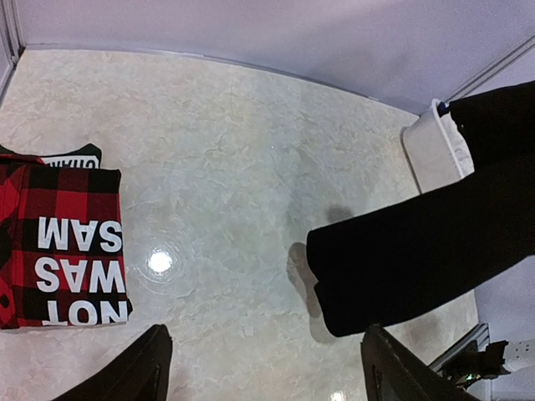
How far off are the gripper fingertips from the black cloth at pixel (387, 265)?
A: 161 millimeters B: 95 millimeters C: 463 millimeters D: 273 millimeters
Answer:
D
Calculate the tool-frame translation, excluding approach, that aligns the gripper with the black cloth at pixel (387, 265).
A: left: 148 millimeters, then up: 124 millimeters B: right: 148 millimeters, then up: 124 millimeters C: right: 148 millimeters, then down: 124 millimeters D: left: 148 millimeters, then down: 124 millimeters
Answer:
C
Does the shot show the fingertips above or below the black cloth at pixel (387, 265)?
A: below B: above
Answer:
A
